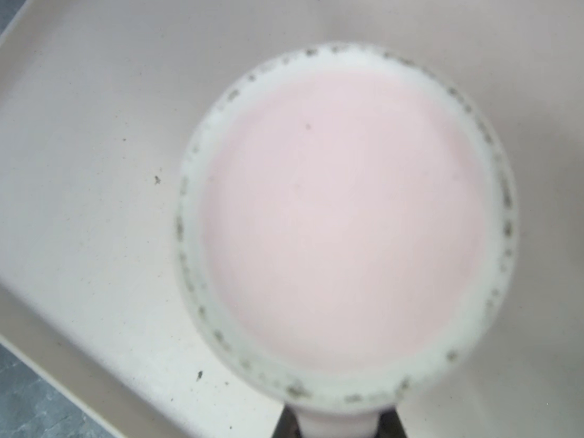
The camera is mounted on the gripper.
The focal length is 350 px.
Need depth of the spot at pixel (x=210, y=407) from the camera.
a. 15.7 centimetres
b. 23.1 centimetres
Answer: a.
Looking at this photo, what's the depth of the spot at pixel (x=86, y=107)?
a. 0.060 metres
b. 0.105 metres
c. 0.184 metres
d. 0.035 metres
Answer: c.
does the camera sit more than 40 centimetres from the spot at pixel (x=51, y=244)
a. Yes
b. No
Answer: b.
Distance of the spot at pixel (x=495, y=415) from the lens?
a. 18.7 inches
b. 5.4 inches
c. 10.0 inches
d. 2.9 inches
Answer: b.
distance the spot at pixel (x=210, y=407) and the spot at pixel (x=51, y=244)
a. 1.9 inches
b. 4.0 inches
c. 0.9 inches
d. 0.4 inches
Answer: b.
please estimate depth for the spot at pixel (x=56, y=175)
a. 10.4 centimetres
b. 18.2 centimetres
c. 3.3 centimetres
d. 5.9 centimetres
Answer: b.
